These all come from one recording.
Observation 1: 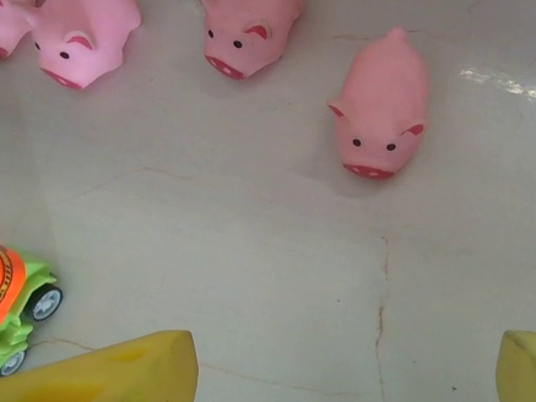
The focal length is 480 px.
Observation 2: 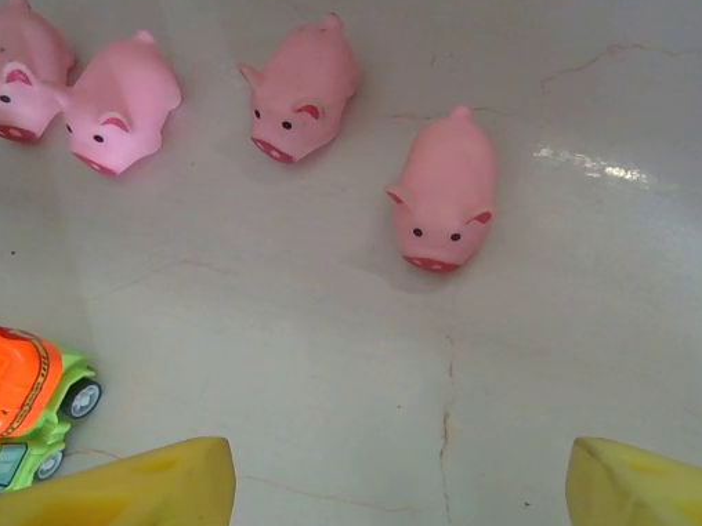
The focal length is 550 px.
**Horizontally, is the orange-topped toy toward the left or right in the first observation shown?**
left

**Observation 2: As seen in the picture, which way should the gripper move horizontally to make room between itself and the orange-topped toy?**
right

